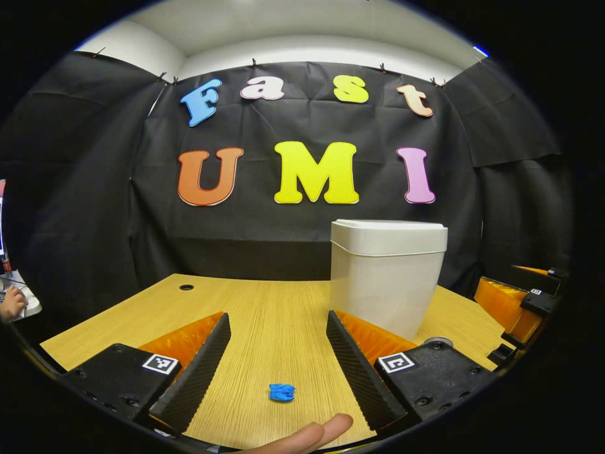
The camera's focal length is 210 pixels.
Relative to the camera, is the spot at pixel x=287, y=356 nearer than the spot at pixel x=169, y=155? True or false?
True

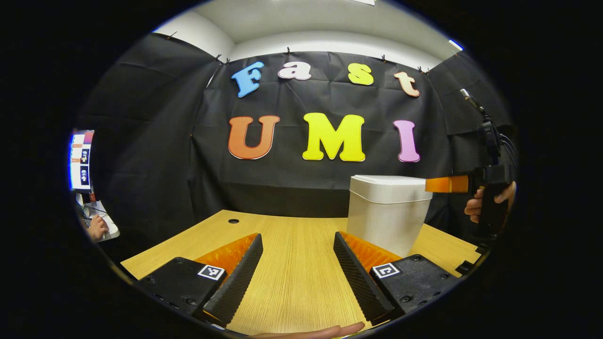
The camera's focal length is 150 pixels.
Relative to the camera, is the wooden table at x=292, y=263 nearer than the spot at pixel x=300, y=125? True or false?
True

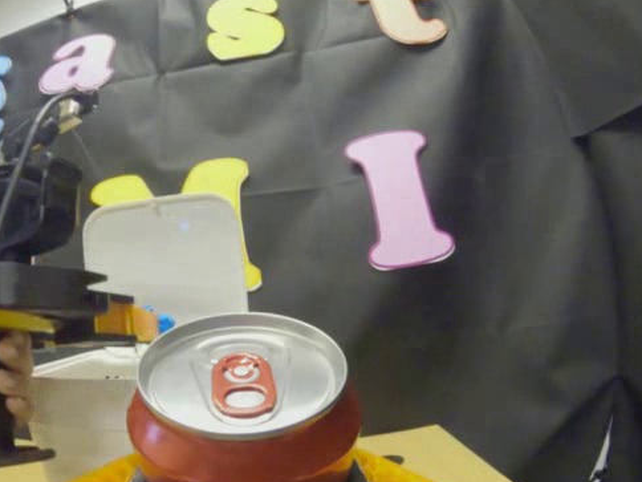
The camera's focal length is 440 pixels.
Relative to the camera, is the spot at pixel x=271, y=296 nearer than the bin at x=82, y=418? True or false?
False

